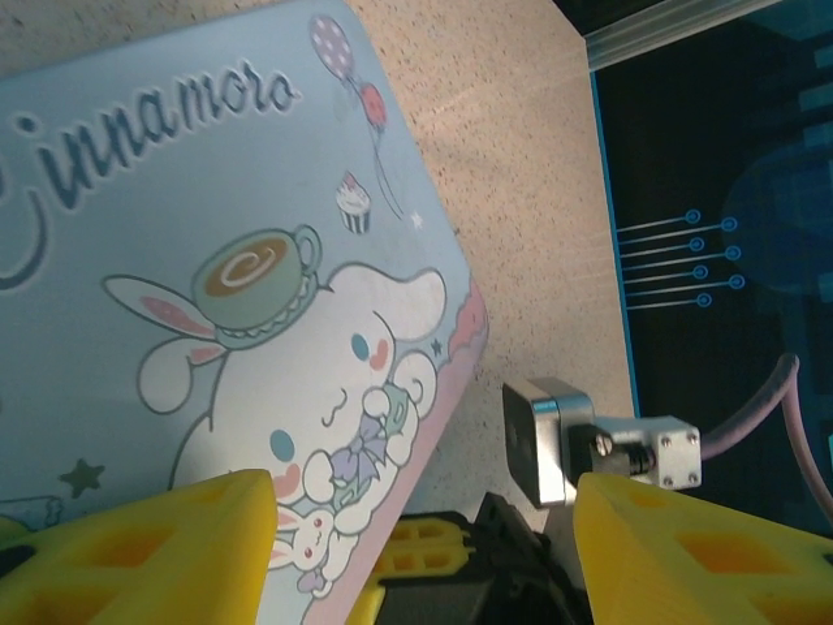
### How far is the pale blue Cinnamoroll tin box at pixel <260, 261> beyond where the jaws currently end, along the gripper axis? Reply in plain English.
Something like 1.5 inches.

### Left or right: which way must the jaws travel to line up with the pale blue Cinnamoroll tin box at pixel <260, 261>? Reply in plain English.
Left, as far as I can tell.

